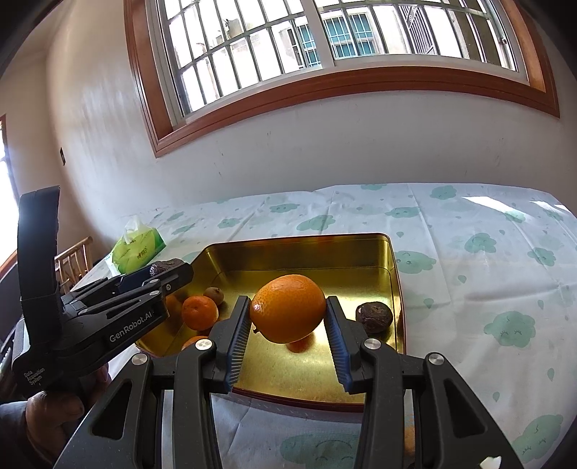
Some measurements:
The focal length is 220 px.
Can the hand, opened 9 centimeters, get around the large orange at <289, 306>? Yes or no? Yes
The tangerine at <199, 310> or the large orange at <289, 306>: which one is nearer the camera? I'd say the large orange.
Say how far the tangerine at <199, 310> is from the large orange at <289, 306>. Just about 15.3 centimeters.
